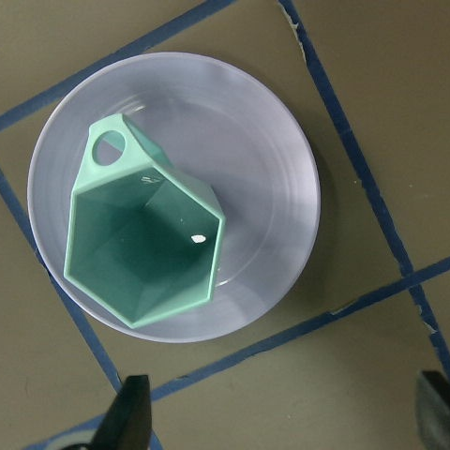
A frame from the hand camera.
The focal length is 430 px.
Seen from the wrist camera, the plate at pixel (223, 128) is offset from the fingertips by 1.2 in to the left.
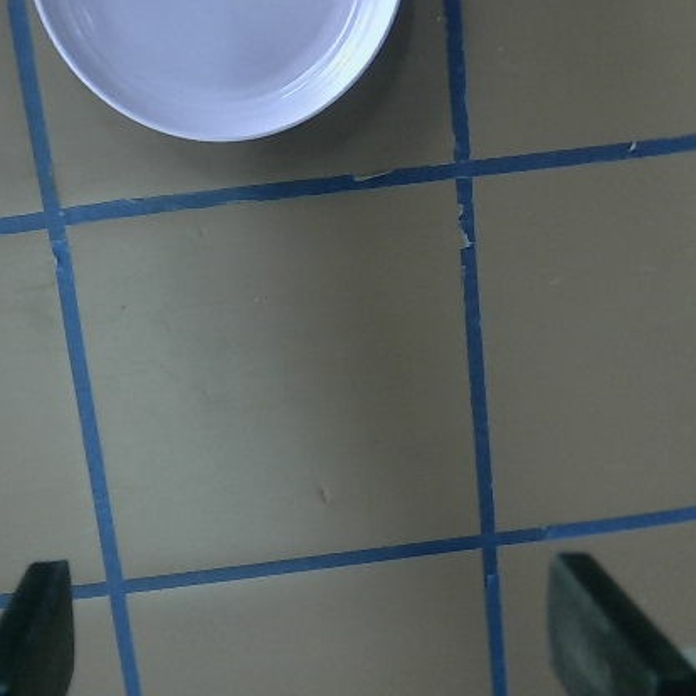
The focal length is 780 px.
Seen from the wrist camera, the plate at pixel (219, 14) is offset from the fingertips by 1.1 in to the left.
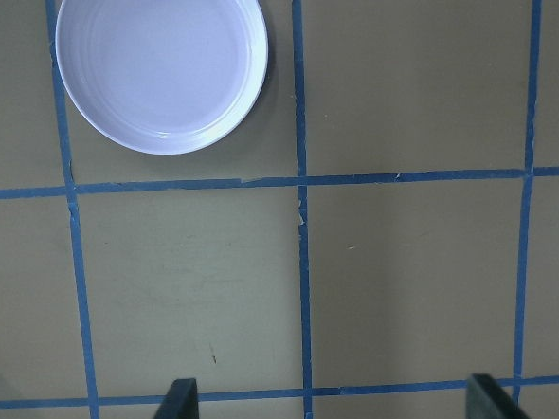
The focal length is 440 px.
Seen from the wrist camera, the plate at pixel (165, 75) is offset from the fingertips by 5.7 in to the left.
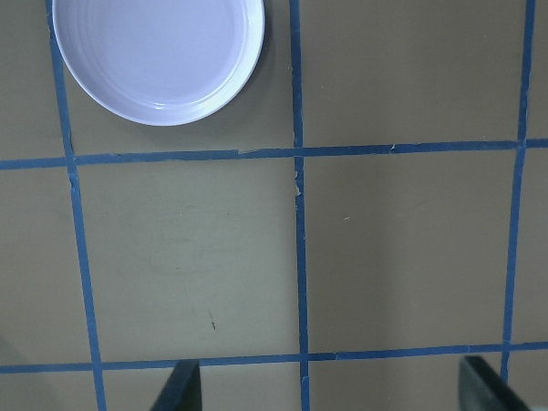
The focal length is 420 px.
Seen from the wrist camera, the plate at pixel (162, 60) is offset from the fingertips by 5.8 in to the left.
